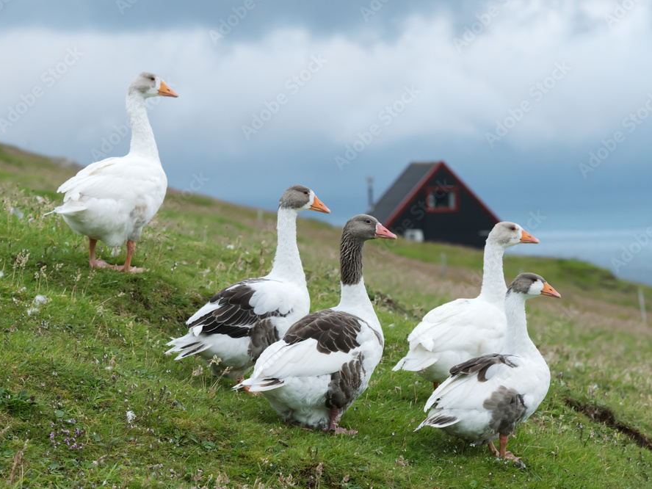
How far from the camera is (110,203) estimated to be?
8.84m

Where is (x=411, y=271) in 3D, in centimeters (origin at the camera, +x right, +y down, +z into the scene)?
(464, 145, 3296)

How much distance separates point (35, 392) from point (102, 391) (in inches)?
26.6

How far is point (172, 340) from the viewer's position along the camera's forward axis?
756 cm

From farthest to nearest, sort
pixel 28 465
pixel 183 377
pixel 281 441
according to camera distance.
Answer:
pixel 183 377 → pixel 281 441 → pixel 28 465

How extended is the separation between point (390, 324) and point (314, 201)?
3416mm

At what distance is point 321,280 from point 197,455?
758 centimetres

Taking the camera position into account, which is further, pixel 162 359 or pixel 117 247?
pixel 117 247

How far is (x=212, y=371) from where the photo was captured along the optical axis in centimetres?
785

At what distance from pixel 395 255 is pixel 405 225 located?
579 inches

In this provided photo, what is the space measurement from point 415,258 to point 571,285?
13.2m

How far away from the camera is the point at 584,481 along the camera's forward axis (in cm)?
730

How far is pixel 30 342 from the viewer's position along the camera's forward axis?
6966 millimetres

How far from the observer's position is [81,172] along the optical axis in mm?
9457

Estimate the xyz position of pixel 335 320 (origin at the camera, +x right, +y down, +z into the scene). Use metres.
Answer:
(0.11, 0.88, 7.03)

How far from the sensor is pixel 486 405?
22.0 feet

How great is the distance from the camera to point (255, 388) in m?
6.29

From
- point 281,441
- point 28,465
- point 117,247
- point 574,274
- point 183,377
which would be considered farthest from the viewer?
point 574,274

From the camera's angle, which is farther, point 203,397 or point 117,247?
point 117,247

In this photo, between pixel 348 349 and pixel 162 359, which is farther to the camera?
pixel 162 359

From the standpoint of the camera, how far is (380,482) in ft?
20.7

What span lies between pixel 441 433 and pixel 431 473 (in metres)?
1.06

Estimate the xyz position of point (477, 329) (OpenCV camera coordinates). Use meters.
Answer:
(2.07, 1.16, 8.29)
